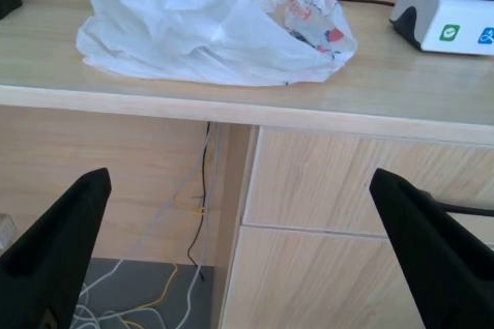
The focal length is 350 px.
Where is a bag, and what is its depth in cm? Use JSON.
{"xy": [219, 41], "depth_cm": 24.6}
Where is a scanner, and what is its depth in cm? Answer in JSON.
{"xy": [457, 24], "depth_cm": 39.6}
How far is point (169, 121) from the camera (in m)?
0.88
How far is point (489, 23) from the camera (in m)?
0.40
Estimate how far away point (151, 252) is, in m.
1.25
